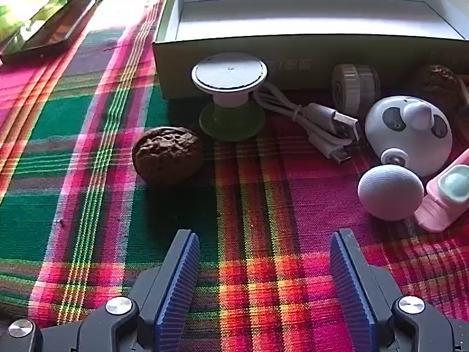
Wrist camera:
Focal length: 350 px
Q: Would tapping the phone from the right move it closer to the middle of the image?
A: no
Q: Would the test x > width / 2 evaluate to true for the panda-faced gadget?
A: yes
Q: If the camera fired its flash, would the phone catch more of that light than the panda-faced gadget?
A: no
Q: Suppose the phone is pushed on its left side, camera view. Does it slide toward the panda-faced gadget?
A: yes
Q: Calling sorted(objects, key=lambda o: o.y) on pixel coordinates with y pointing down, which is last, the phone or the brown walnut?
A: the brown walnut
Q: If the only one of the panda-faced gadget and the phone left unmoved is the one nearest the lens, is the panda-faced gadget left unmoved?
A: yes
